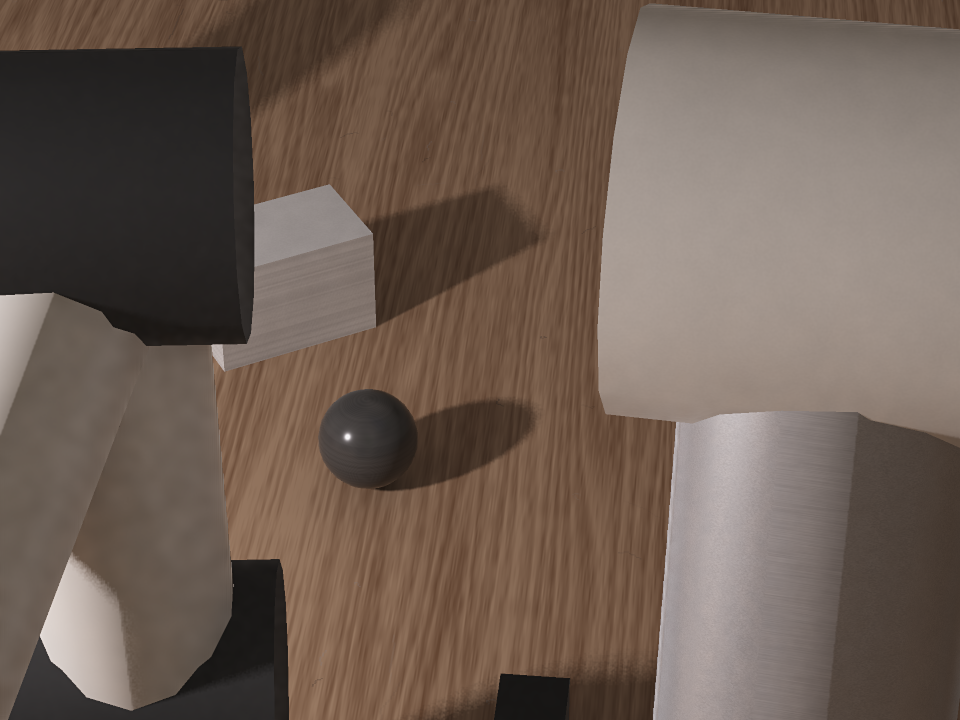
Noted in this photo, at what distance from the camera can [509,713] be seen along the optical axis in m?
0.90

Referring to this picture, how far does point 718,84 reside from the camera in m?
0.60

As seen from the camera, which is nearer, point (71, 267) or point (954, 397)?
point (954, 397)

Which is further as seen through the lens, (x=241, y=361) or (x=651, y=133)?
(x=241, y=361)

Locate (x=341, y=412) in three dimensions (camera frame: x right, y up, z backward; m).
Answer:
(-0.055, -0.021, -1.018)

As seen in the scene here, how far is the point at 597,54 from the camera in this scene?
132.3 centimetres

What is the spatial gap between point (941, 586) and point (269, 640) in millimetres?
218

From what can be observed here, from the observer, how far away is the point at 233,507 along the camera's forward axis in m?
1.03

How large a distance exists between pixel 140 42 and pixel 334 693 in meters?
0.50

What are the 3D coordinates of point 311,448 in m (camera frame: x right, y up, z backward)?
(-0.069, -0.036, -1.059)

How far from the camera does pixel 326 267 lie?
1.10 m

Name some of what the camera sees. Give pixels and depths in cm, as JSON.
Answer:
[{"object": "block", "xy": [306, 277], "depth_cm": 109.6}]

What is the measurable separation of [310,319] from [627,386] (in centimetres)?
50.0

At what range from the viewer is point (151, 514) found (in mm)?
713

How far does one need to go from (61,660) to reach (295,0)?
2.213ft

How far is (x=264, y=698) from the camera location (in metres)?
0.76

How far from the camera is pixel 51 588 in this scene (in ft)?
2.21
